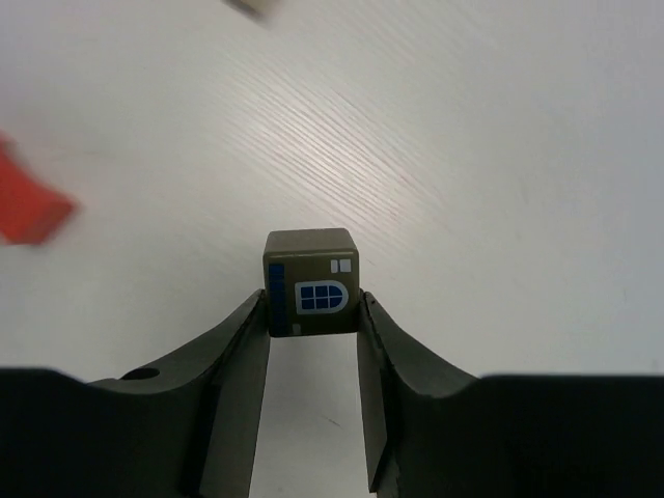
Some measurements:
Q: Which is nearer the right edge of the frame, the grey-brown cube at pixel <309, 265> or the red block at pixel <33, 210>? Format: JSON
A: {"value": "the grey-brown cube"}
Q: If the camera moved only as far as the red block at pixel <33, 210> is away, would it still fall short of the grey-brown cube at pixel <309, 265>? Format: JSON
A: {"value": "no"}
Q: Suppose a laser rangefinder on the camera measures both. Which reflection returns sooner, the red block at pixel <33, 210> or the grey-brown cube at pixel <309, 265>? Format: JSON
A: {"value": "the grey-brown cube"}
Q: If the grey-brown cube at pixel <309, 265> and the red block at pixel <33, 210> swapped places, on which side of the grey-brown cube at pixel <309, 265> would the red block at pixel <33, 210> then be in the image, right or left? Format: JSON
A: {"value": "right"}
